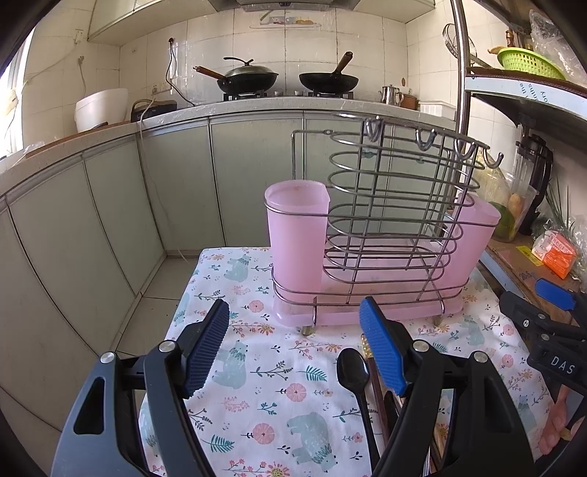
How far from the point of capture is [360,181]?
0.958 m

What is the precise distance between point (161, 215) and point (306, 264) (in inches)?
40.93

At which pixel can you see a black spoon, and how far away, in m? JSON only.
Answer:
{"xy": [354, 371], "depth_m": 0.202}

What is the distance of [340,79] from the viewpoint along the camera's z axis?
84.6cm

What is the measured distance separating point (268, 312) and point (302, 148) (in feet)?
2.492

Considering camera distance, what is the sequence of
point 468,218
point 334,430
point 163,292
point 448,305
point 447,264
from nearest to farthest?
point 334,430, point 468,218, point 447,264, point 448,305, point 163,292

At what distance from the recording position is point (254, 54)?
1.026 metres

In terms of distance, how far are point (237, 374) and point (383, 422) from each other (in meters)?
0.162

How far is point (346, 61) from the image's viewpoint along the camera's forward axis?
671 millimetres

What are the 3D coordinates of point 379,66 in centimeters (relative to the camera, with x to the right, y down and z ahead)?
(55.8, -115.4, 107.0)

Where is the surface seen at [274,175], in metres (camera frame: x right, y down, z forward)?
(-0.083, -0.285, 0.931)

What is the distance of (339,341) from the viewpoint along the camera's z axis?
0.248 meters

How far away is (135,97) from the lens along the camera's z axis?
1048mm

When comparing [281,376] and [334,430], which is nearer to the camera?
[334,430]

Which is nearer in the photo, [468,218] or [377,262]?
[468,218]

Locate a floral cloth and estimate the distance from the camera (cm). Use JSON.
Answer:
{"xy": [272, 363], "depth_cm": 22.4}

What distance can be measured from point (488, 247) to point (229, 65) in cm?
155.7

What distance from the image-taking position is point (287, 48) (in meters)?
1.019

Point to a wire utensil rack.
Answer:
[389, 206]

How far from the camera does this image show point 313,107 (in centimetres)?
77.4
